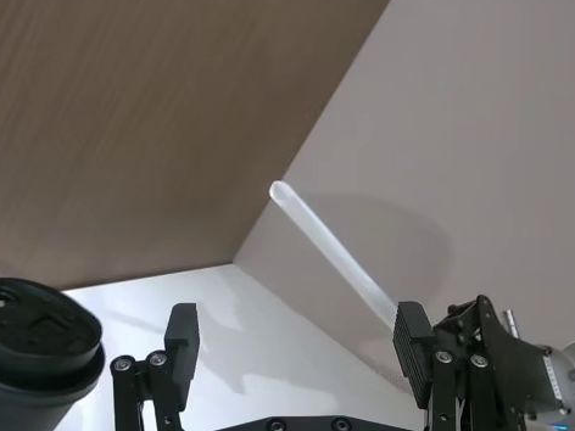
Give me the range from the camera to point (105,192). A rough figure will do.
467 mm
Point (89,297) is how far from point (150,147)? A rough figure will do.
174 mm
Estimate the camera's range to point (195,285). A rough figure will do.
696 mm
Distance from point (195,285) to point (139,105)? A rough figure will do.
330 mm
